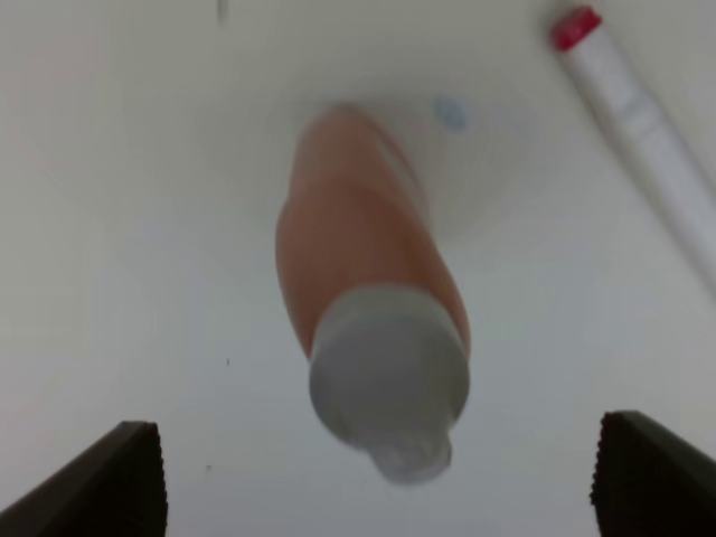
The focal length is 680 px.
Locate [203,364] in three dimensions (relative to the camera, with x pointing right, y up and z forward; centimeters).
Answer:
(-4.4, -2.5, 18.8)

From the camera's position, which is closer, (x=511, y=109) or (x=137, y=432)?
(x=137, y=432)

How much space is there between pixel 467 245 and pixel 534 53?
50mm

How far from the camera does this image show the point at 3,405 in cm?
18.8

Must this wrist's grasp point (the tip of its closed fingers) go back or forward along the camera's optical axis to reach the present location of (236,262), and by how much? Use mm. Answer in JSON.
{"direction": "forward", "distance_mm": 53}

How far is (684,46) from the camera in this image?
16.2cm

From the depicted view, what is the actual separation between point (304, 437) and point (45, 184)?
0.098 metres

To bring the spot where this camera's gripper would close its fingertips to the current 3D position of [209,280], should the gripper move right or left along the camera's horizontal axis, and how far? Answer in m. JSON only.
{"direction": "left", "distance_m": 0.044}

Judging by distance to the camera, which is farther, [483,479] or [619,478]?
[483,479]

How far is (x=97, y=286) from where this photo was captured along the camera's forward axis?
0.177 metres

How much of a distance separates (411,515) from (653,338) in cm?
9.0

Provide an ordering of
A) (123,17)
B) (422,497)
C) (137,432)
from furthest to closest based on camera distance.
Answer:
(422,497) → (123,17) → (137,432)

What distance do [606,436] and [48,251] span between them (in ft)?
0.450

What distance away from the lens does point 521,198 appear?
17.6 centimetres

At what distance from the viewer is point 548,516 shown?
0.712ft

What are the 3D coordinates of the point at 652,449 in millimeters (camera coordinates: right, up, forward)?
(44, -27, 104)

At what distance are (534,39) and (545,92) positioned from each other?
13 millimetres

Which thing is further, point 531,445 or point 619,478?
point 531,445

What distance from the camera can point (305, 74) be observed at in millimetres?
160

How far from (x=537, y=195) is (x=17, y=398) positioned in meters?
0.150

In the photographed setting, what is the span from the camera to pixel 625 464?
112mm

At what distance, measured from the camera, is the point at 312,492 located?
206 millimetres

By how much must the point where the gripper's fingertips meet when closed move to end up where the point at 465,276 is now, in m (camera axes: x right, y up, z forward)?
(0.024, 0.029, 0.059)

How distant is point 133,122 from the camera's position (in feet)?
0.531

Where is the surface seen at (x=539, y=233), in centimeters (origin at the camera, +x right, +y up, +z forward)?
(4.6, 1.0, 17.9)

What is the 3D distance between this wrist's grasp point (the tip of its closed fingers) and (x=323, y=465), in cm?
8.5

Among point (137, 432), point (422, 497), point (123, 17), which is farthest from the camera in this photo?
point (422, 497)
